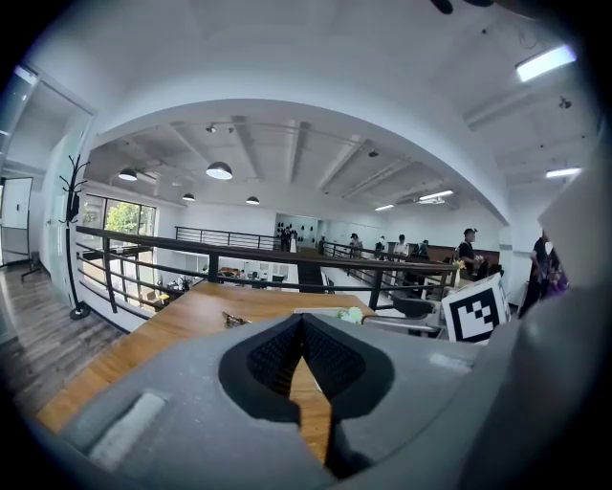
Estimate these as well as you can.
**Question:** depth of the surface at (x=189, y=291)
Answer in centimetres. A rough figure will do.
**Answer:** 65 centimetres.

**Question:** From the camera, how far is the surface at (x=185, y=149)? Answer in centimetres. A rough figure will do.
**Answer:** 365 centimetres.

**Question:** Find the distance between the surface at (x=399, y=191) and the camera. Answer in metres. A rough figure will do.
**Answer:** 5.51 metres.

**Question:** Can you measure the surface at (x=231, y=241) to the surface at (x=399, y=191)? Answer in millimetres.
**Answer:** 8324 millimetres.

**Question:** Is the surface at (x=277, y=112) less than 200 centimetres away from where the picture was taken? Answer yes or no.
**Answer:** Yes.

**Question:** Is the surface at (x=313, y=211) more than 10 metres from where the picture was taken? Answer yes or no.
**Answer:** No.

